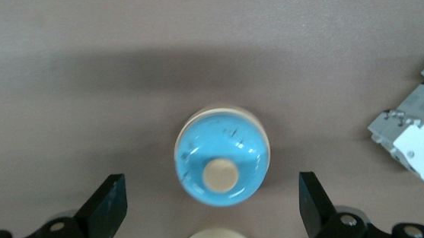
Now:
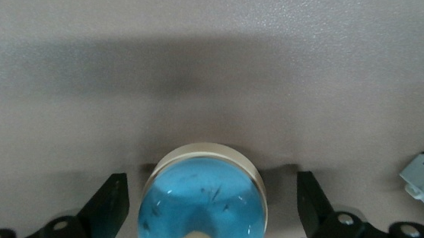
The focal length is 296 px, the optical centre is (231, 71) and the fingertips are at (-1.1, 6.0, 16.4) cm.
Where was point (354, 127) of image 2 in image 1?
[333, 95]
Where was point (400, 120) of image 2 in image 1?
[367, 87]
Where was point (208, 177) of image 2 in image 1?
[228, 123]
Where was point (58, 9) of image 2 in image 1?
[115, 6]
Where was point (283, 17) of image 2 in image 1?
[280, 11]
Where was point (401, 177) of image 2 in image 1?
[369, 130]
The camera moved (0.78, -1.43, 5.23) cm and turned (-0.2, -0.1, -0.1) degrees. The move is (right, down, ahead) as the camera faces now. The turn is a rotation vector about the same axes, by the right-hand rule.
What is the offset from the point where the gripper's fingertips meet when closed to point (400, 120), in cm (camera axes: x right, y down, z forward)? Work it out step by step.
In image 1: (367, 87)
Lens distortion: small
Corrected for the turn = (367, 87) rotated by (0.2, 0.1, 0.1) degrees = (368, 86)
Parallax in y = 86 - 120 = -34 px
Pixels from centre = 86 - 71 = 15 px
Depth = (focal length × move down - pixels from centre × move ahead) / parallax = (296 × (-1.43) - 15 × 5.23) / (-34) = (-423.28 - 78.45) / (-34) = -501.73 / (-34) = 14.8 cm
Right of the camera = (x - centre x) × depth / focal length = (400 - 231) × 14.8 / 296 = 8.5 cm
Down from the camera = (y - centre y) × depth / focal length = (120 - 71) × 14.8 / 296 = 2.5 cm
From the fingertips = (right, down, depth) - fingertips = (8.5, 2.5, 14.8) - (-1.1, 6.0, 16.4) = (9.6, -3.5, -1.6) cm
Between the fingers? no
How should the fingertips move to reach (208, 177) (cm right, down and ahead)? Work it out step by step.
In image 1: (228, 123)
Lens distortion: small
Corrected for the turn = (228, 123) rotated by (0.2, 0.1, 0.1) degrees = (228, 122)
Parallax in y = 122 - 177 = -55 px
Pixels from centre = 122 - 71 = 51 px
Depth = (focal length × move down - pixels from centre × move ahead) / parallax = (296 × (-1.43) - 51 × 5.23) / (-55) = (-423.28 - 266.73) / (-55) = -690.01 / (-55) = 12.5 cm
Right of the camera = (x - centre x) × depth / focal length = (208 - 231) × 12.5 / 296 = -1.0 cm
Down from the camera = (y - centre y) × depth / focal length = (177 - 71) × 12.5 / 296 = 4.5 cm
From the fingertips = (right, down, depth) - fingertips = (-1.0, 4.5, 12.5) - (-1.1, 6.0, 16.4) = (0.1, -1.5, -3.9) cm
Between the fingers? no
